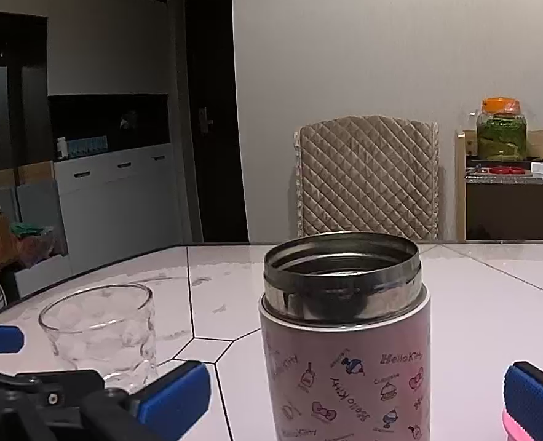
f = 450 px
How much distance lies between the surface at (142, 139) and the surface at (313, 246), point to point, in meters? Around 2.986 meters, point to point.
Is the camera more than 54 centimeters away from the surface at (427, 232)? yep
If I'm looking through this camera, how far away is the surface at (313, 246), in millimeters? Somewhere near 226 millimeters.
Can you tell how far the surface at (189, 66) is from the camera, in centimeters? 313.2 centimeters or so.
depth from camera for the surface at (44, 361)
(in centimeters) Approximately 39.9 centimeters.
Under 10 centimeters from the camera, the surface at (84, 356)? nope
